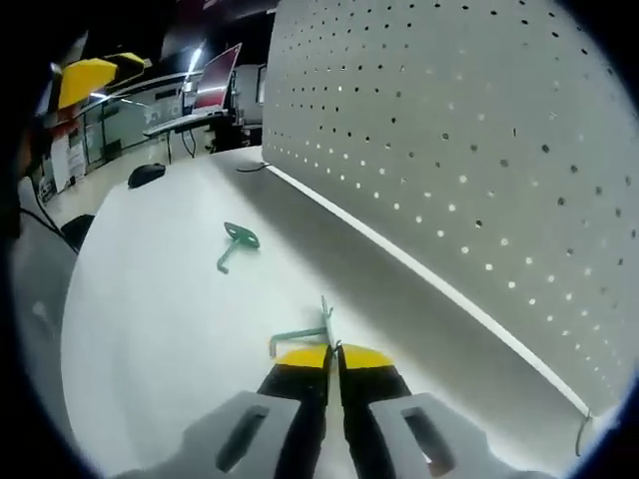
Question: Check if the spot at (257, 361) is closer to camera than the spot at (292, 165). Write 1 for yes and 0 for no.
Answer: 1

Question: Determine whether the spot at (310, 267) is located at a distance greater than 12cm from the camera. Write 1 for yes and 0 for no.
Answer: 1

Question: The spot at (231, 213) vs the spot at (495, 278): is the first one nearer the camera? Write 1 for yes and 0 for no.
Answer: 0

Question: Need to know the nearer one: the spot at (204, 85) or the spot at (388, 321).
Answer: It looks like the spot at (388, 321) is nearer.

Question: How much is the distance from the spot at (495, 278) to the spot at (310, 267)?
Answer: ~16.1cm

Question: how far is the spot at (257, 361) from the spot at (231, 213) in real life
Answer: Somewhere around 19.1cm.

